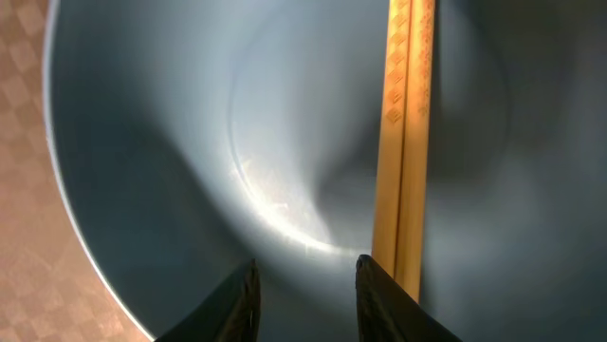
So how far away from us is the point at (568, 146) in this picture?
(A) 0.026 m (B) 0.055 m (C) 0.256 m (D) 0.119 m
(D)
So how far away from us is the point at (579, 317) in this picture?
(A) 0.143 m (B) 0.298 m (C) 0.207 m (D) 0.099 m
(D)
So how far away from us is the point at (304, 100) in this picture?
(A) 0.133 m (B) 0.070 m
(A)
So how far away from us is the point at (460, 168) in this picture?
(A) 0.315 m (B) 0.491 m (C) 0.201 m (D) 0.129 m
(D)
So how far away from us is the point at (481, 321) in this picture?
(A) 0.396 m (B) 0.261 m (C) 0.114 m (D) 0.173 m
(C)
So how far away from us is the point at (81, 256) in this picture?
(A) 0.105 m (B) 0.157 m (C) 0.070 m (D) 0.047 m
(B)
